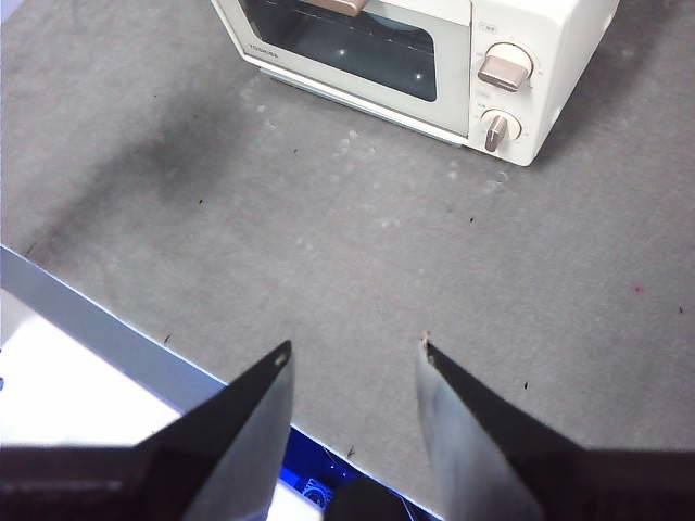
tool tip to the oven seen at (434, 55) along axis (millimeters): 329
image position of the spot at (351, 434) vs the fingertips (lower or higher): lower
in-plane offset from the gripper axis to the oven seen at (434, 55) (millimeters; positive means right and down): (67, -82)
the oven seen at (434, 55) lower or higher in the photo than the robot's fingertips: higher
